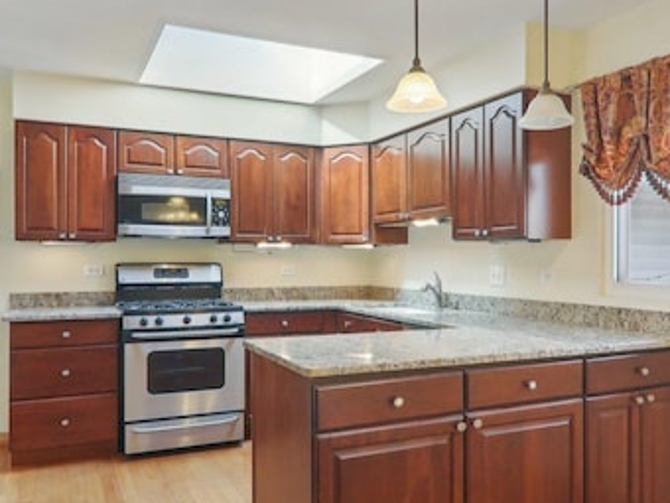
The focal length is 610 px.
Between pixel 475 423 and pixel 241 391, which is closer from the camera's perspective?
pixel 475 423

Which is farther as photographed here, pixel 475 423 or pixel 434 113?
pixel 434 113

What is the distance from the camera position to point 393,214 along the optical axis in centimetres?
432

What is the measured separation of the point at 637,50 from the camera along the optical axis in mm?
2923

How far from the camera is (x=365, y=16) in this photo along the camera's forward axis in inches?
121

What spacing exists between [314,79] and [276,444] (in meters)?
3.08

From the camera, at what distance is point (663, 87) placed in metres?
2.74

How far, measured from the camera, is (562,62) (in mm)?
3203

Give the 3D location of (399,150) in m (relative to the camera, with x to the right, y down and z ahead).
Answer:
(0.45, -0.70, 4.27)

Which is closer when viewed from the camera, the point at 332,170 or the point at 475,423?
the point at 475,423

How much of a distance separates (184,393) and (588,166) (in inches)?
108

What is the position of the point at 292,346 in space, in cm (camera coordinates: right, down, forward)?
(-16, 36, 233)

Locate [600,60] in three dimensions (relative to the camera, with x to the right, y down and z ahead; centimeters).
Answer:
(134, -97, 312)

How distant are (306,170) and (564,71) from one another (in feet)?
6.98

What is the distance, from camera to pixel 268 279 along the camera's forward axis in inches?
194

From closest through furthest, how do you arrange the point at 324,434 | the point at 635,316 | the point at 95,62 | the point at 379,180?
the point at 324,434 → the point at 635,316 → the point at 95,62 → the point at 379,180

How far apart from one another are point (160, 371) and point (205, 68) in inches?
81.7

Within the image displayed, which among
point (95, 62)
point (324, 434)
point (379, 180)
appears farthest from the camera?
point (379, 180)

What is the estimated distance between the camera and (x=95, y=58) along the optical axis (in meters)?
3.70

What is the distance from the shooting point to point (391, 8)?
299 cm

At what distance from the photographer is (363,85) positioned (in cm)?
426

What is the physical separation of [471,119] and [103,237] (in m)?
2.52

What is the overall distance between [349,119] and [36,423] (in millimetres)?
3008
